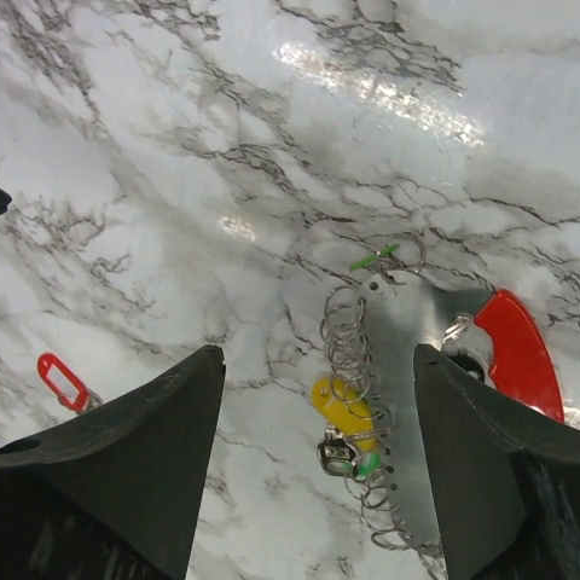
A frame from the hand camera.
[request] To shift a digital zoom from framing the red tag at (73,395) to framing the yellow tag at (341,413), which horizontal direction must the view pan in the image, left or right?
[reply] right
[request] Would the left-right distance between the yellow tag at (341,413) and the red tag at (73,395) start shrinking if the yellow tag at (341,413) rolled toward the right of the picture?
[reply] no
